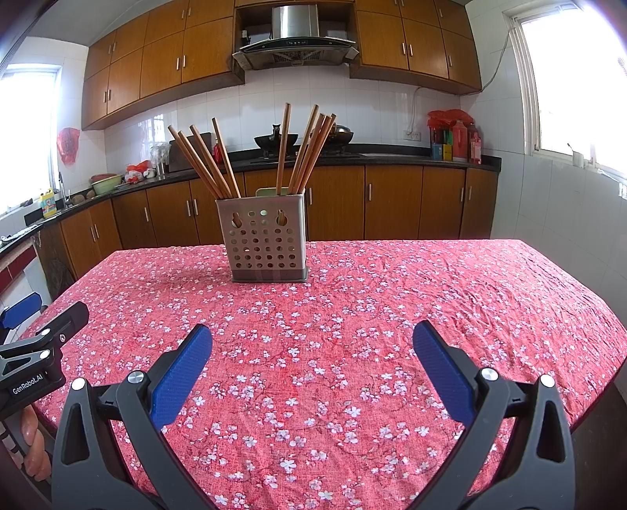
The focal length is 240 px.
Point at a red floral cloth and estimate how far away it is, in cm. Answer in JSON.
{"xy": [314, 404], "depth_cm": 18.9}
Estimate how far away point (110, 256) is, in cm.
50.9
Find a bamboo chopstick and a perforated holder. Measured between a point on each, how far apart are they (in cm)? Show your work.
Bamboo chopstick: pixel (227, 193), depth ≈ 32.3 cm
Perforated holder: pixel (262, 227), depth ≈ 34.9 cm
Gap across the image ≈ 6.7 cm
Depth gap = 34.9 - 32.3 = 2.6 cm
Total distance = √(gap across the image² + depth gap²) = √(6.7² + 2.6²) = 7.2 cm
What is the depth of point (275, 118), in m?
1.728
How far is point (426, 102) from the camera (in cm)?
168.6
